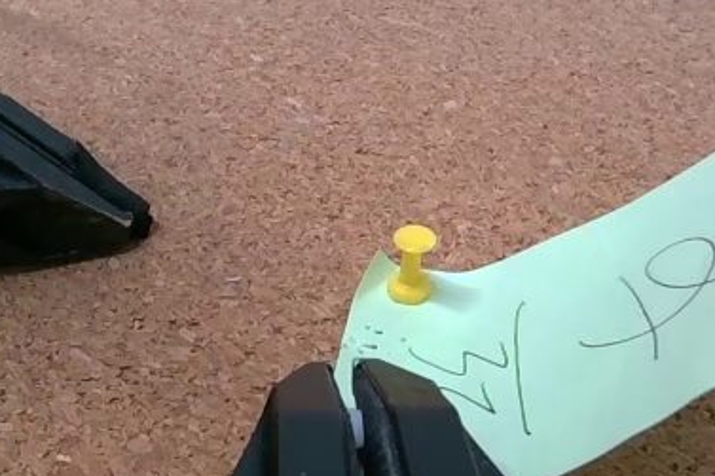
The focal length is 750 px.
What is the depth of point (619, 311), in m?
0.102
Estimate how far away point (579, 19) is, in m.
0.194
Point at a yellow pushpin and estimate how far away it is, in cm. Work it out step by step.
Position in the image: (412, 285)
Opposite edges: (409, 304), (413, 226)
Apparent span = √((413 - 409)² + (304 - 226)²) = 78 px
Actual span ≈ 1.3 cm
Depth = focal length · actual span / apparent span = 750 · 1.3 / 78 = 12.5 cm
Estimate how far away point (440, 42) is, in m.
0.189
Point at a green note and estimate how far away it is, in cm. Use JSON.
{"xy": [568, 346], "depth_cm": 10.6}
